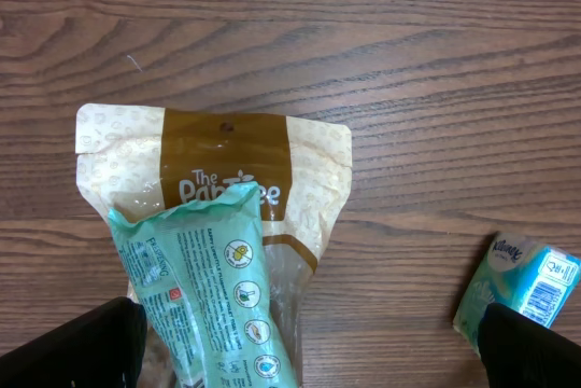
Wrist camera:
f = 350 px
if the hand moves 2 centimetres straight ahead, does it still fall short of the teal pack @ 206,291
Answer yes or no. Yes
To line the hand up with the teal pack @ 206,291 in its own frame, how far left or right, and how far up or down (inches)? Left 1.8 inches and down 1.5 inches
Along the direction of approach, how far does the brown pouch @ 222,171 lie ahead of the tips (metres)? 0.099 metres
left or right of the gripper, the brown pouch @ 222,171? Left
